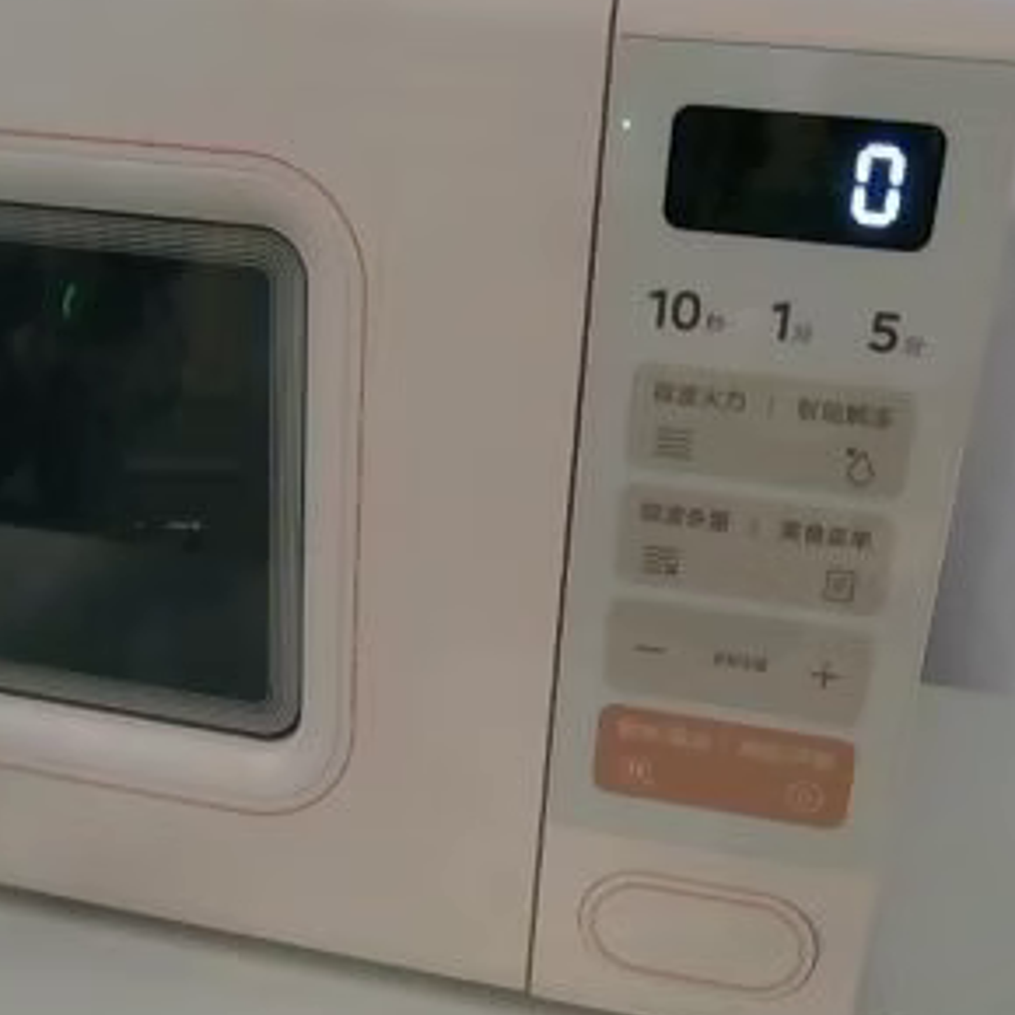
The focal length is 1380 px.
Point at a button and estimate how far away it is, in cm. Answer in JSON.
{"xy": [691, 929], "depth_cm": 33.5}
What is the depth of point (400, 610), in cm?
32.3
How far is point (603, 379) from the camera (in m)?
0.292
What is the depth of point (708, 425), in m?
0.290
